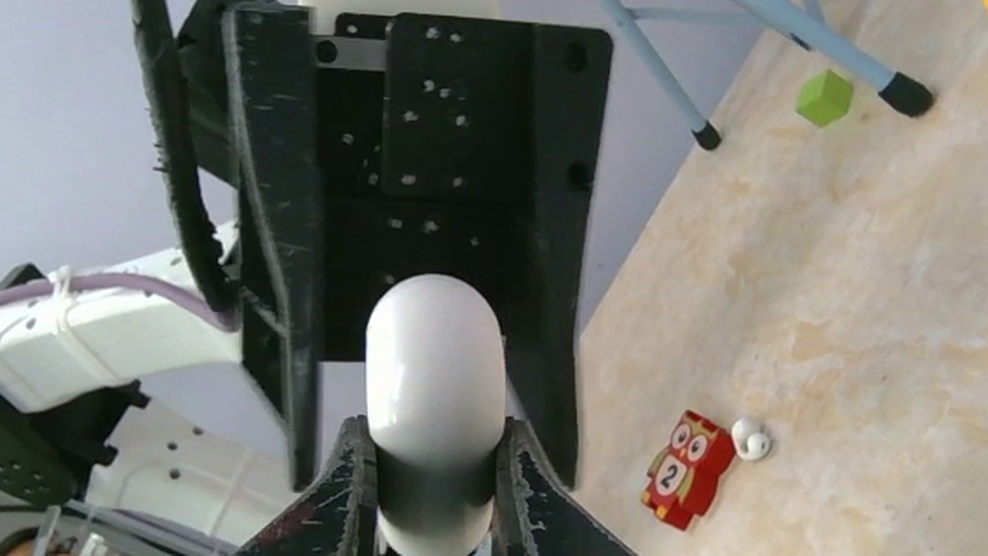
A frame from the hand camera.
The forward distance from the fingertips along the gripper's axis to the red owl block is 16.2 cm.
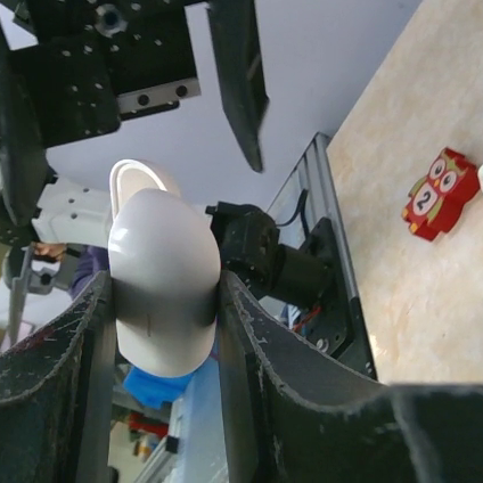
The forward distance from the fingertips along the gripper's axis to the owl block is 18.5 cm.
